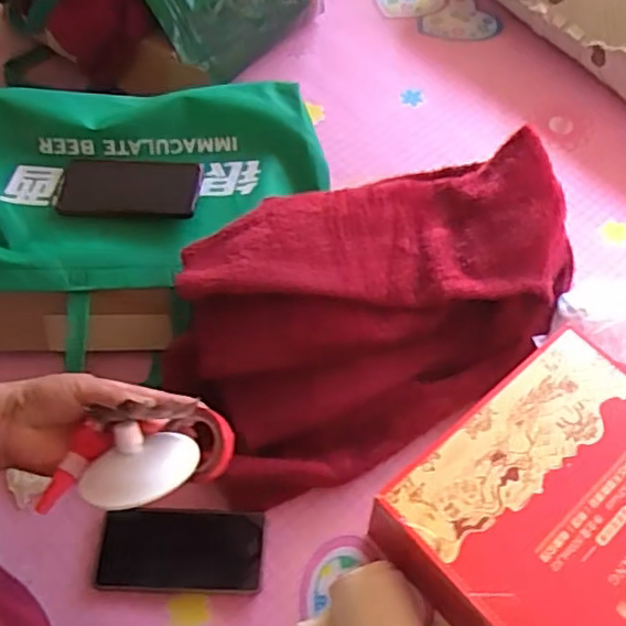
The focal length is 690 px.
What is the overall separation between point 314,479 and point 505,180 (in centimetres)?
40.3

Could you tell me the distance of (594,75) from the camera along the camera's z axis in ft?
3.329

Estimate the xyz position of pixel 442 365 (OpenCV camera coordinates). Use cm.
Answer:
(14.5, 5.8, 75.8)

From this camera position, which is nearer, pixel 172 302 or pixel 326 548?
pixel 326 548

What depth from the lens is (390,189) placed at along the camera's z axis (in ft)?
2.596

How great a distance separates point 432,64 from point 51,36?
0.580m

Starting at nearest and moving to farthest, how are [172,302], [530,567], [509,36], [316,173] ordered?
[530,567]
[172,302]
[316,173]
[509,36]

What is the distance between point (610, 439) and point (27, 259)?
0.646 m

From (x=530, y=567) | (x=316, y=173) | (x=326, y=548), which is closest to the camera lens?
(x=530, y=567)

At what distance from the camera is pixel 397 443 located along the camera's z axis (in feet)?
2.428

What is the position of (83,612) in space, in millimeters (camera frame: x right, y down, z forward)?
(-218, 286, 674)

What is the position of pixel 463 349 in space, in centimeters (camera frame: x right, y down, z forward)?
(17.0, 4.2, 76.1)

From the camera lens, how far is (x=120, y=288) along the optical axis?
0.771 meters

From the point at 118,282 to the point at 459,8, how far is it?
781mm

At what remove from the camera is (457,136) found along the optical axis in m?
1.014

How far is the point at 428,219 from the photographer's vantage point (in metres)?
0.788

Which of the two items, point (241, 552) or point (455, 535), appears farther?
point (241, 552)

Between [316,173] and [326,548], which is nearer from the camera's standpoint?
[326,548]

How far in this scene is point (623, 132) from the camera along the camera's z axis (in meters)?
0.993

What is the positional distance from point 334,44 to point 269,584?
83.9cm

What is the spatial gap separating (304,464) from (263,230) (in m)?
0.246

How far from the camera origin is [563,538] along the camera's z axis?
0.590 meters

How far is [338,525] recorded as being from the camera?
717 millimetres
